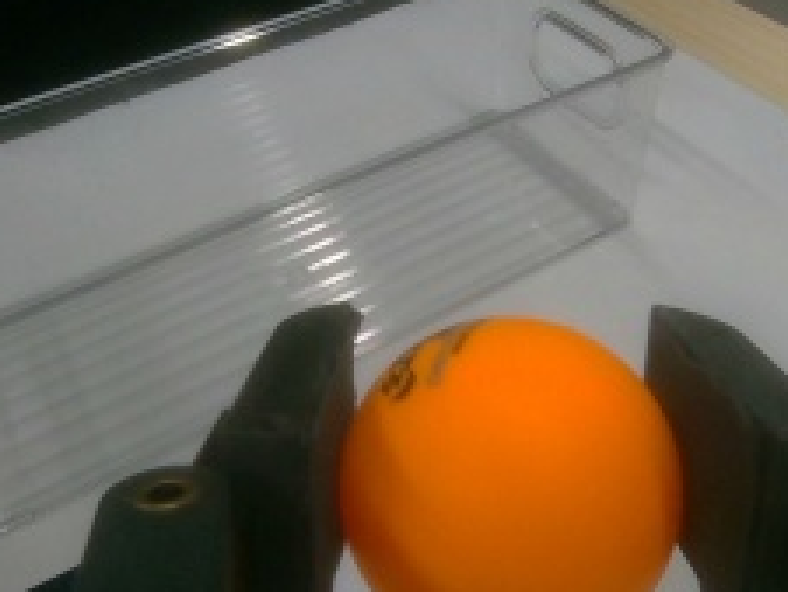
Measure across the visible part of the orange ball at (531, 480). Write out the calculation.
Physical size ≈ 3.5 cm
Edges: (359, 567), (660, 416)
Size in the image = √((660 - 359)² + (567 - 416)²) = 337 px
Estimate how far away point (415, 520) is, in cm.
7.3
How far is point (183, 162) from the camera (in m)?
0.283
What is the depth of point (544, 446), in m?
0.070
